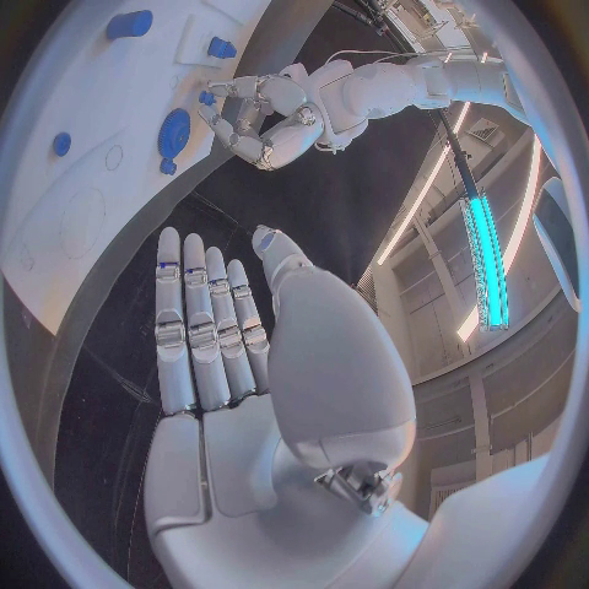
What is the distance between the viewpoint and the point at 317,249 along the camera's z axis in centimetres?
118.5

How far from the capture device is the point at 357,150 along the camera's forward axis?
2.765 feet

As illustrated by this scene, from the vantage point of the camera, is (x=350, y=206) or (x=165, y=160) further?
(x=350, y=206)

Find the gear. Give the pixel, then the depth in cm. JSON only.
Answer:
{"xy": [173, 134], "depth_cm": 15.1}

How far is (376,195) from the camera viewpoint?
1024 mm

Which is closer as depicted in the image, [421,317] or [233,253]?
[233,253]

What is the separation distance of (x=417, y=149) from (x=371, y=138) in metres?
0.475

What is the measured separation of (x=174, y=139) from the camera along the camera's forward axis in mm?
157

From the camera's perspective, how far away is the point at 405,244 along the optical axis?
94.28 inches

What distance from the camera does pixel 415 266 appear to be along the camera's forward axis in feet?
7.551

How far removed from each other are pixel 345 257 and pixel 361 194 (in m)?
0.410

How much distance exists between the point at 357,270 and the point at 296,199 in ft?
2.450

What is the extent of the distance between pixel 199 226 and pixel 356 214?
101.9 cm

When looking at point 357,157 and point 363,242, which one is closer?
point 357,157

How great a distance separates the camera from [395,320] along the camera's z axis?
2027 mm

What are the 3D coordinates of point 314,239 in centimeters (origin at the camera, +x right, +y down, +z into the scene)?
(18.3, -31.0, 114.3)

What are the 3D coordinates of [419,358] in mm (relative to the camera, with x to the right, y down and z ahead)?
(1965, 785, 1972)

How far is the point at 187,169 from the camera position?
262mm
